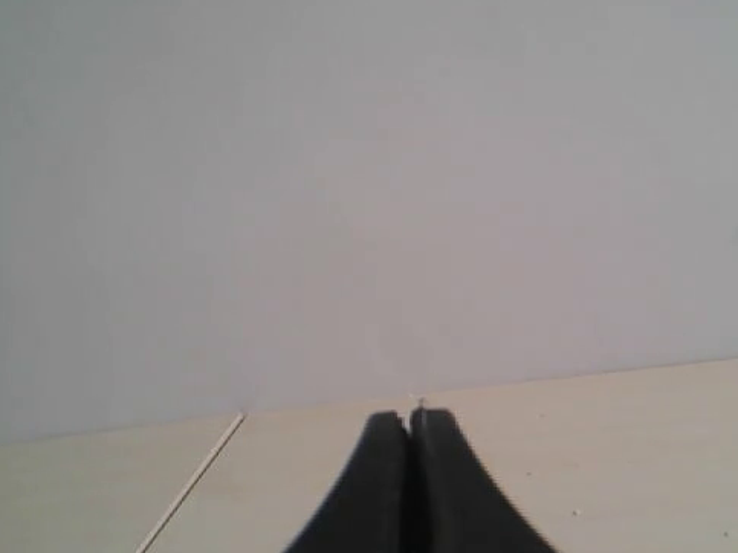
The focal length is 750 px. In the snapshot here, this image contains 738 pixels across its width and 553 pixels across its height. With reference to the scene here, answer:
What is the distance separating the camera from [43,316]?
77.2cm

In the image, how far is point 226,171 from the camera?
0.670m

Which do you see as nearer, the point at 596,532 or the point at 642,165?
the point at 596,532

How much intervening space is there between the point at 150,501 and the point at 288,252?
9.65 inches

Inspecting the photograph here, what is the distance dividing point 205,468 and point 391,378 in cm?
19.0

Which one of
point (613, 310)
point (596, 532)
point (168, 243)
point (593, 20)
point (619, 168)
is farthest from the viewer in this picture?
point (168, 243)

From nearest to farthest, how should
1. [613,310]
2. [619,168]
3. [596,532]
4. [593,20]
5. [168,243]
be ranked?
[596,532], [593,20], [619,168], [613,310], [168,243]

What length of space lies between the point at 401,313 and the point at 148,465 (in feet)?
0.922

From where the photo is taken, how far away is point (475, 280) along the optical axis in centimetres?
67.0

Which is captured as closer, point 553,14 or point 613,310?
point 553,14

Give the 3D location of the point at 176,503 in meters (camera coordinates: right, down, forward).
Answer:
(-0.162, 0.191, 0.649)

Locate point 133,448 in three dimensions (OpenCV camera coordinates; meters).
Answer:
(-0.237, 0.174, 0.779)

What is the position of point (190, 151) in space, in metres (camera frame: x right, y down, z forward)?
(-0.157, -0.110, 0.669)

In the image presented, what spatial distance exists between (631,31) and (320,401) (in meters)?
0.441

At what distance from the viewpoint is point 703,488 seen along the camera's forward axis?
1.650 feet

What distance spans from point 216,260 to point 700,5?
1.504ft

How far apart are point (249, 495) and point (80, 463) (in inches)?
9.37

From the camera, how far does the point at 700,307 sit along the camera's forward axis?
2.108ft

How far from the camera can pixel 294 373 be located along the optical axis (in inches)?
29.40

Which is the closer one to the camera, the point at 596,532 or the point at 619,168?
the point at 596,532

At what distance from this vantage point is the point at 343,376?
0.738m

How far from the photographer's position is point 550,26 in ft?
1.873

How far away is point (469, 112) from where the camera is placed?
0.610m
